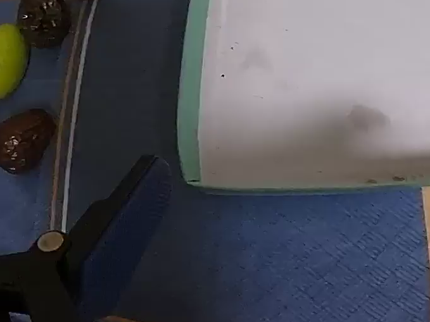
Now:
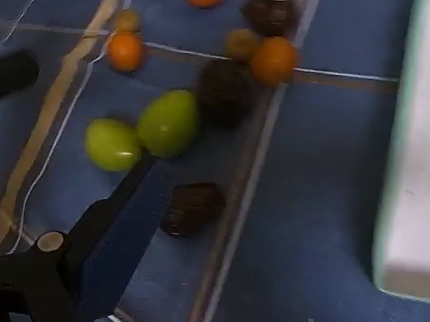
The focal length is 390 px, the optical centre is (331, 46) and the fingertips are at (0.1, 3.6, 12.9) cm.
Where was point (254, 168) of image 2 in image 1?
[77, 83]
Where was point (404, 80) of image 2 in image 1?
out of view
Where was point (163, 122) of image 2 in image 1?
out of view
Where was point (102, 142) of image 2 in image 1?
out of view
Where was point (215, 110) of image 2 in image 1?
[35, 35]
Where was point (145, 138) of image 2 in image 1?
out of view
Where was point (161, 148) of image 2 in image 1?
out of view
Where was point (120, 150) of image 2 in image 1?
out of view
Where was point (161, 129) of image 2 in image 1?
out of view
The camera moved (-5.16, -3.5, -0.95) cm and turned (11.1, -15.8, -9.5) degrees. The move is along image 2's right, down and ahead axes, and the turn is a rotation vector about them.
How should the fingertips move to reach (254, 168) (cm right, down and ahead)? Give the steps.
Same point in image 1: (77, 83)
Lens distortion: too large to triangulate
Depth by eye ~ 24.0 cm
Right of the camera ~ -5.0 cm
Down from the camera ~ 7.9 cm
From the fingertips = (right, down, depth) - fingertips = (-5.0, 7.9, 24.0) - (0.1, 3.6, 12.9) = (-5.1, 4.3, 11.1) cm
Between the fingers? no
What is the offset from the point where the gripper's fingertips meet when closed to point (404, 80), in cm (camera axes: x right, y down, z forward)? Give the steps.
Same point in image 1: out of view, so can't triangulate
Depth by eye ~ 22.9 cm
Right of the camera = (x - centre x) * depth / focal length = (404 - 331) * 22.9 / 390 = 4.3 cm
Down from the camera = (y - centre y) * depth / focal length = (80 - 46) * 22.9 / 390 = 2.0 cm
From the fingertips = (right, down, depth) - fingertips = (4.3, 2.0, 22.9) - (0.1, 3.6, 12.9) = (4.2, -1.6, 10.0) cm
Between the fingers? no
